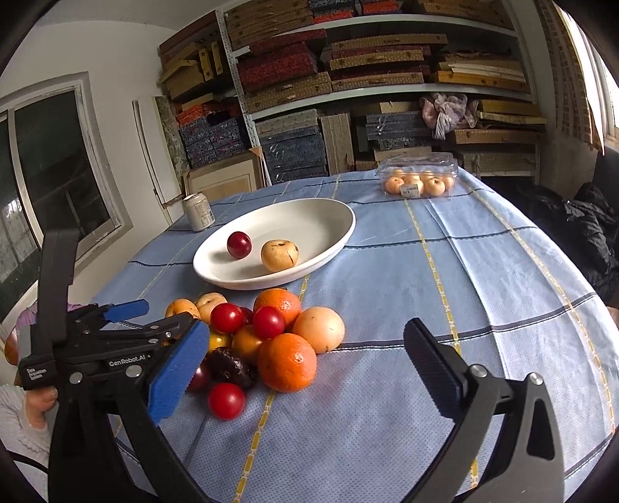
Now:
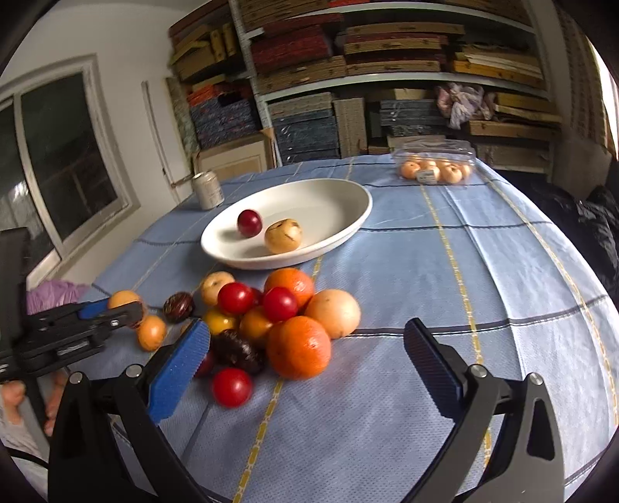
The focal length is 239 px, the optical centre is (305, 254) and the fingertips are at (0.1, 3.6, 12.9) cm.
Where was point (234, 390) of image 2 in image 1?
[228, 403]
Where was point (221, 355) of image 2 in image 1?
[215, 371]
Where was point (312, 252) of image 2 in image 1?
[299, 271]
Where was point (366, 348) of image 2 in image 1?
[351, 361]
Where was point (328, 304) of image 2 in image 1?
[313, 321]
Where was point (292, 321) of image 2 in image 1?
[279, 338]
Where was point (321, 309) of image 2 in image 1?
[307, 326]
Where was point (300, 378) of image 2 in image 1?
[290, 391]
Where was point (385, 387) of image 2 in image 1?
[370, 396]
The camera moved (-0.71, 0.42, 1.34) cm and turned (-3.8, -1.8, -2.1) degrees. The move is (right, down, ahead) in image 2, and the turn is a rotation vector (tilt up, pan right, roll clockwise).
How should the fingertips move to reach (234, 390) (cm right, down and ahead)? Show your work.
Match in image 1: (228, 403)
Lens distortion: too large to triangulate
Estimated depth ≈ 14.6 cm
Right of the camera ≈ -5.1 cm
Down from the camera ≈ 9.8 cm
Offset = (right, down, depth) − fingertips = (-5.1, 9.8, 14.6) − (0.1, 3.6, 12.9) = (-5.2, 6.2, 1.7) cm
Between the fingers? no
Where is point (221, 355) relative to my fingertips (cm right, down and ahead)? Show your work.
Match in image 1: (215, 371)
Lens distortion: too large to triangulate
Estimated depth ≈ 16.4 cm
Right of the camera ≈ -6.5 cm
Down from the camera ≈ 7.8 cm
Offset = (right, down, depth) − fingertips = (-6.5, 7.8, 16.4) − (0.1, 3.6, 12.9) = (-6.6, 4.2, 3.5) cm
Between the fingers? no
